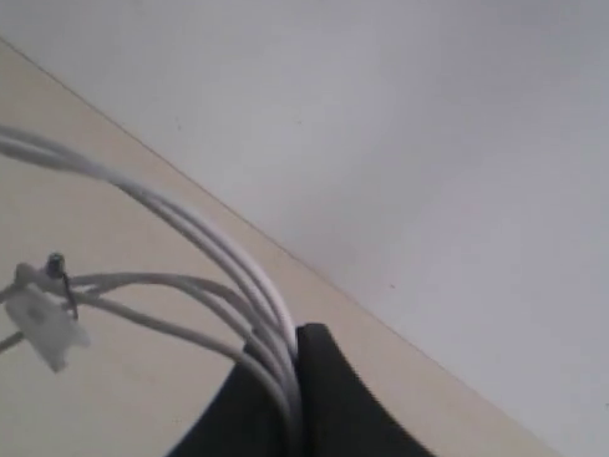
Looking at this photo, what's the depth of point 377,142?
It's 508 mm away.

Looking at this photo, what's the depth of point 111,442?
It's 410 mm away.

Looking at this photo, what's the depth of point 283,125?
It's 529 mm away.

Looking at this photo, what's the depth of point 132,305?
It's 487 mm away.

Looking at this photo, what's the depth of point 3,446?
It's 374 mm away.

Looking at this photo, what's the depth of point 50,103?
It's 564 mm away.

